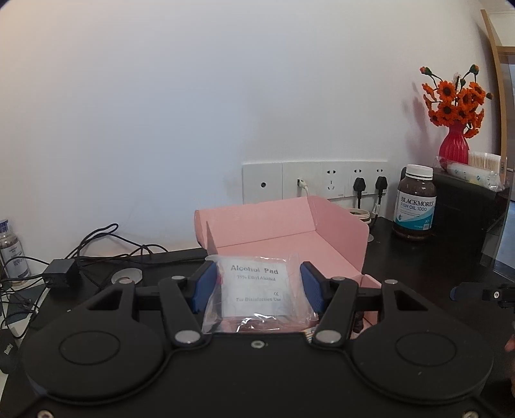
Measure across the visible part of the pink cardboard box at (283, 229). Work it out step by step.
Physical size ~ 22.1 cm
Endpoints: (196, 210), (366, 247)
Size in the image = sqrt((366 - 196)**2 + (247 - 210)**2) = 174 px
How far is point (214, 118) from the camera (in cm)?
43.5
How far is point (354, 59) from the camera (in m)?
0.49
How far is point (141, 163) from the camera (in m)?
0.41
